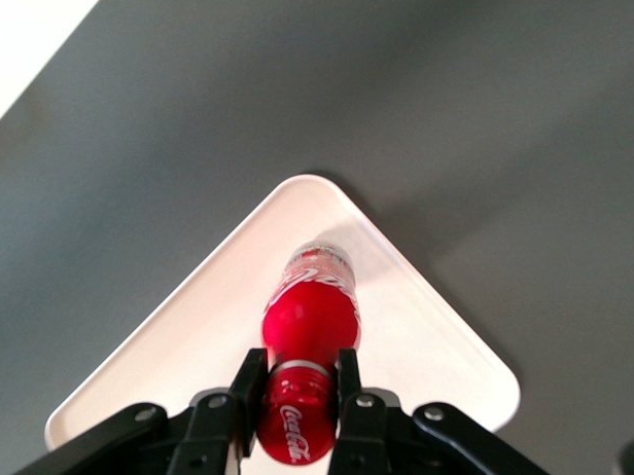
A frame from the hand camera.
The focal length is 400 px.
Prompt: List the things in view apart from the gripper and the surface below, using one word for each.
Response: Bottle, tray

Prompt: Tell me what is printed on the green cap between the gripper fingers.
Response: The cap is red, with Coca-Cola lettering.

Prompt: Quick one: depth of point (561, 319)?
Response: 308 millimeters.

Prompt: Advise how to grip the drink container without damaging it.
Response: Grip it gently to avoid squashing it.

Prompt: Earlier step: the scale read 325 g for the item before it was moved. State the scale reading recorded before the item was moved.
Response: The scale read 325 g before the item was moved.

